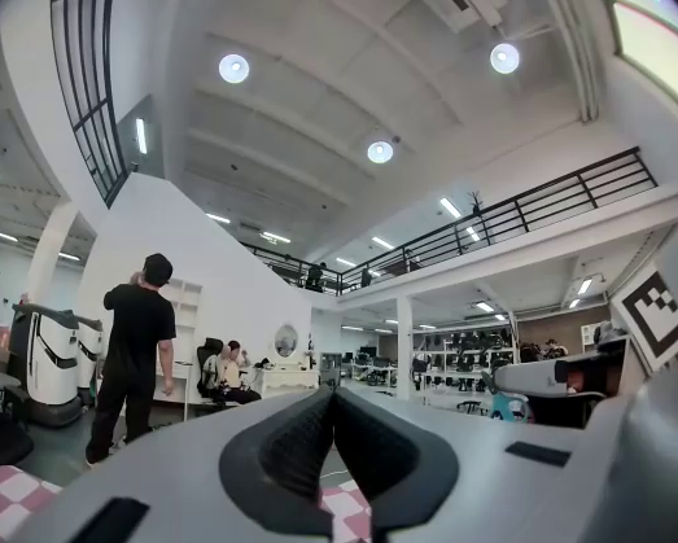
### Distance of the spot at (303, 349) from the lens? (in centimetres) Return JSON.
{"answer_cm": 346}

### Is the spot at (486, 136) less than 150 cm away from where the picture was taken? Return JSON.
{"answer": false}

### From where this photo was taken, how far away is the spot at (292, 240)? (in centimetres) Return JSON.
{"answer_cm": 738}

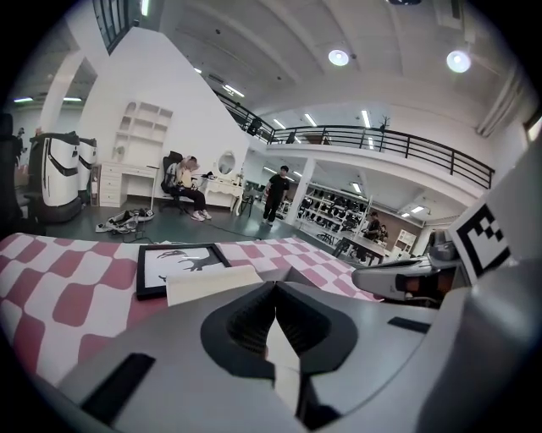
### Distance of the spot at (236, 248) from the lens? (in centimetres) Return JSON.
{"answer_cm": 43}

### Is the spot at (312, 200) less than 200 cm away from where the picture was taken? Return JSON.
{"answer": false}

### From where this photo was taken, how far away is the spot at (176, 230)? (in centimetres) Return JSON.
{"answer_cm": 165}

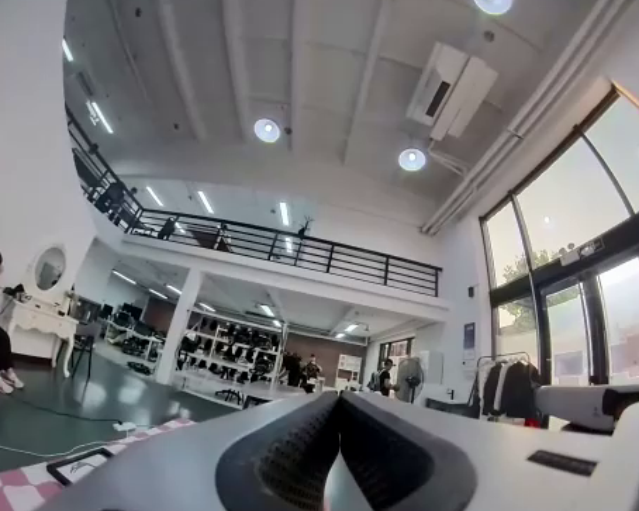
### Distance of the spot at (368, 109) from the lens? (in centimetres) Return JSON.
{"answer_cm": 391}

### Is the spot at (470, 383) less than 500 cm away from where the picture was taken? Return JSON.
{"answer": true}

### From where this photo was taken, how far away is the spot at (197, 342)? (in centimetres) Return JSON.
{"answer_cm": 364}

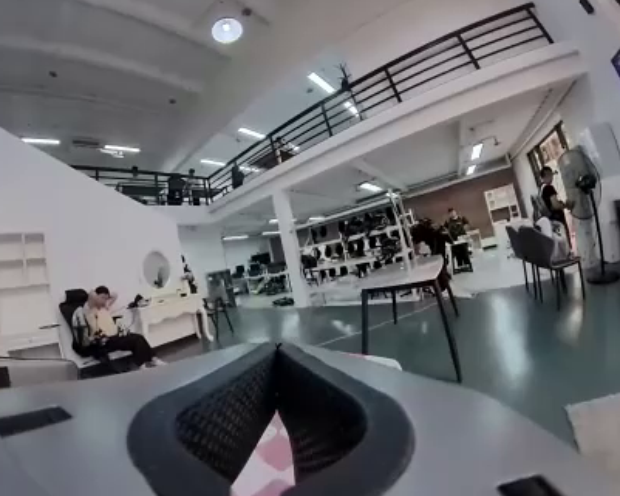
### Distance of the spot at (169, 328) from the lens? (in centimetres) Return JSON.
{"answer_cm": 302}

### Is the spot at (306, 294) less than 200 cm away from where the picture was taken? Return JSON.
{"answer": false}

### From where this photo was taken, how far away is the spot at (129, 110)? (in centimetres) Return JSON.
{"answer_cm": 428}

